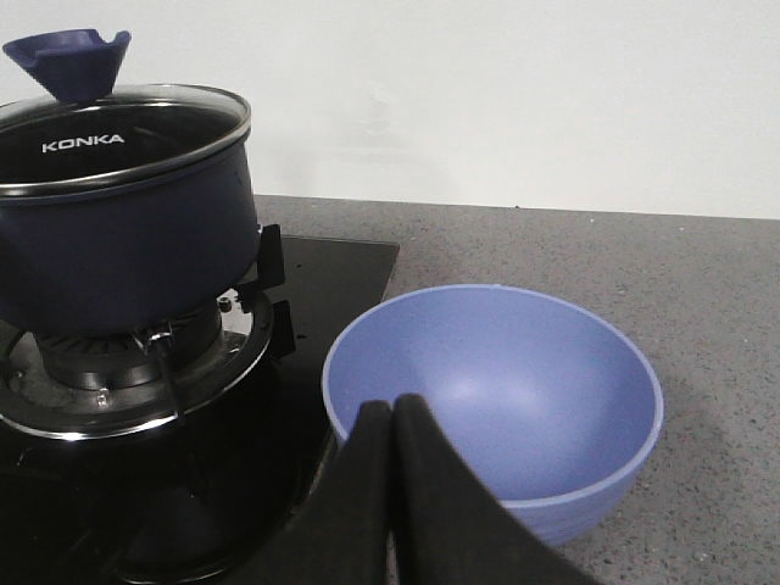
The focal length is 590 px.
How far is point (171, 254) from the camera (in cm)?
30.4
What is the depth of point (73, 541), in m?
0.281
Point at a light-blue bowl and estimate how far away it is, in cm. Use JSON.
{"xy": [545, 399], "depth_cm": 33.3}
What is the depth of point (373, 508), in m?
0.076
